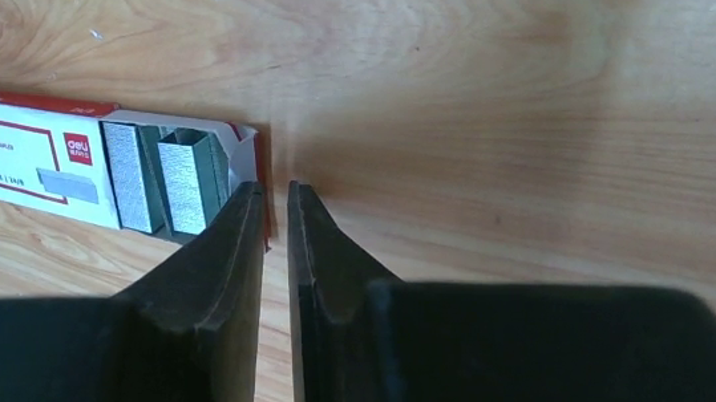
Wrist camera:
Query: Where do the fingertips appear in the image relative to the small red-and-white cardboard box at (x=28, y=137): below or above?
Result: below
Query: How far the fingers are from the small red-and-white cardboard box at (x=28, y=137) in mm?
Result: 78
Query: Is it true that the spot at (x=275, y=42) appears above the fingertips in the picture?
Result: yes
